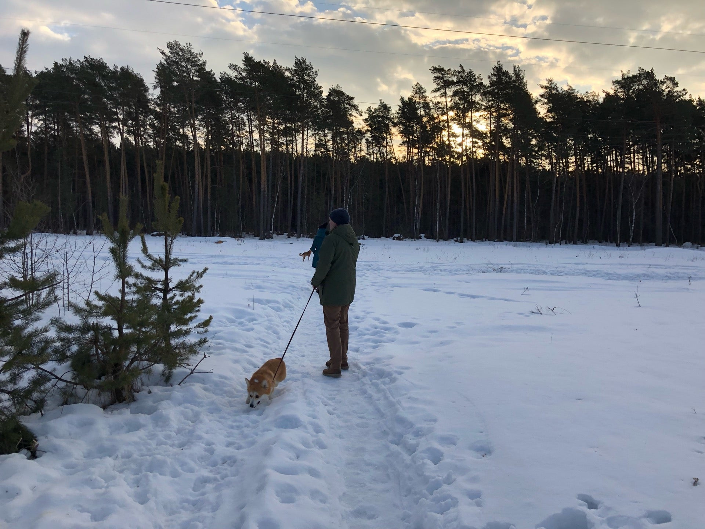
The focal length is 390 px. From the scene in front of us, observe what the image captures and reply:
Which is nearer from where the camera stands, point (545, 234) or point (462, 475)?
point (462, 475)

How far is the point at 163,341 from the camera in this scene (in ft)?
13.9

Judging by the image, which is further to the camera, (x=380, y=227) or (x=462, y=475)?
(x=380, y=227)

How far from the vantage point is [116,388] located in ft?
12.6

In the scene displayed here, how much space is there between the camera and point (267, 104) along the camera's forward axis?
93.6 feet

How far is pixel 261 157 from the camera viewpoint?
29234 mm

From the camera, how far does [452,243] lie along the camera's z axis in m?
33.6

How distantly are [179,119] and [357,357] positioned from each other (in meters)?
29.3

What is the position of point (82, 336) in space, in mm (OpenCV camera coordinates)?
(-2509, 666, 3664)

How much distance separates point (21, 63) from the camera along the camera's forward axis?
9.73ft

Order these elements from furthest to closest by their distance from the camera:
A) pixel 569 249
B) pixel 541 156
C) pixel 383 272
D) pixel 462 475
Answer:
1. pixel 541 156
2. pixel 569 249
3. pixel 383 272
4. pixel 462 475

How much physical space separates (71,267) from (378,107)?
32.4 metres

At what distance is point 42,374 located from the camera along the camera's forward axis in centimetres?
360

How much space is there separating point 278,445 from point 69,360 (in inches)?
84.0

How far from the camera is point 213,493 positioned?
2842mm

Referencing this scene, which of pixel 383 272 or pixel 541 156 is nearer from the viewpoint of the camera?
pixel 383 272

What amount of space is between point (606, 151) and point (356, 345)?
38780 millimetres

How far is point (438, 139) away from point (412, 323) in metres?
30.3

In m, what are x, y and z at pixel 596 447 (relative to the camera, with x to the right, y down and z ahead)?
(1.86, 1.40, 3.01)

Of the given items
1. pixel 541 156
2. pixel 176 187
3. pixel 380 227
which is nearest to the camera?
pixel 541 156

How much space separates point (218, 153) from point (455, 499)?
133 ft

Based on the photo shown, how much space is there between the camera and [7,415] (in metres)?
2.86

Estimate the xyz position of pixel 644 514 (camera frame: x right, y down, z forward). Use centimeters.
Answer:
(171, 146, 231)
